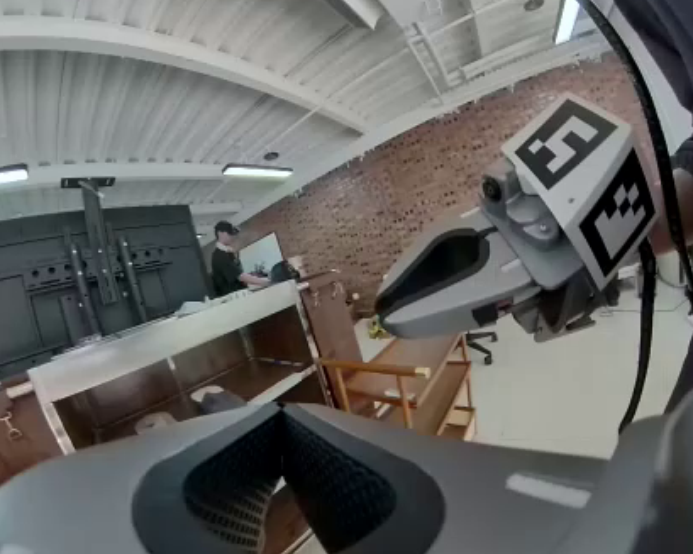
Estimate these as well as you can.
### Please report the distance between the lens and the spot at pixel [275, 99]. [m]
2.37 metres

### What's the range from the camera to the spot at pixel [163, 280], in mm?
1061 millimetres

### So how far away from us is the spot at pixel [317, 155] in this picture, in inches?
158 inches

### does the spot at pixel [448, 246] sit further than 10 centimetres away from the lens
yes

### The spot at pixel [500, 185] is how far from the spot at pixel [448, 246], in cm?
6 centimetres

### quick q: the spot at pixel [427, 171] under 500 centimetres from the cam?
yes

